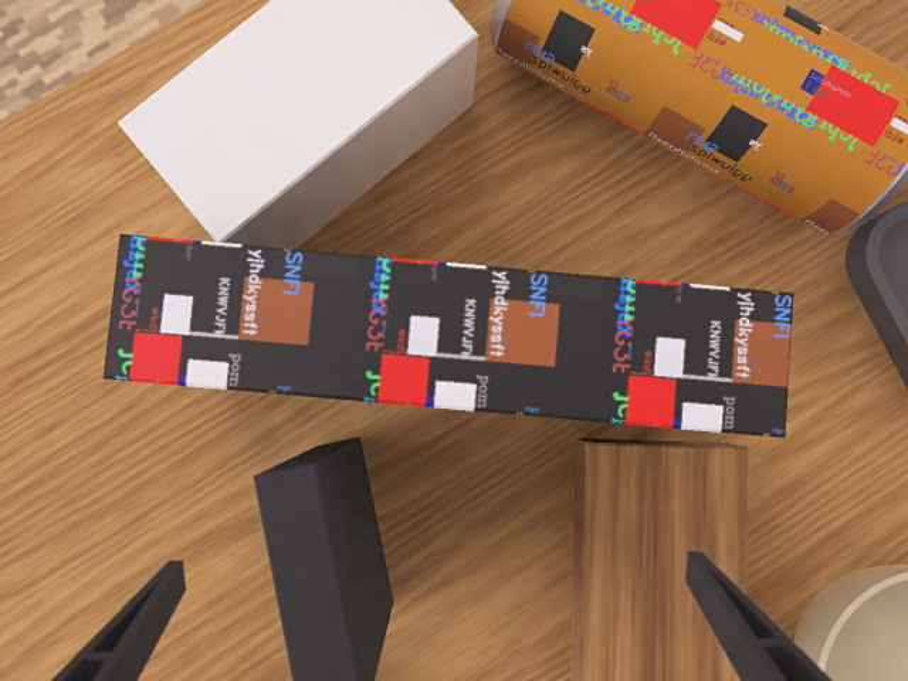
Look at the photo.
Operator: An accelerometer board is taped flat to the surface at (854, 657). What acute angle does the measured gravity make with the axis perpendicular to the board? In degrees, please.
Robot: About 0 degrees
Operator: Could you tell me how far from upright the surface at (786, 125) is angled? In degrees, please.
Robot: About 54 degrees
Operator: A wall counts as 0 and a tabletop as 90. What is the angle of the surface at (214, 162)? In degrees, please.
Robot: About 90 degrees
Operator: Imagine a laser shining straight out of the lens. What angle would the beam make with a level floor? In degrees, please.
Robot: About 86 degrees
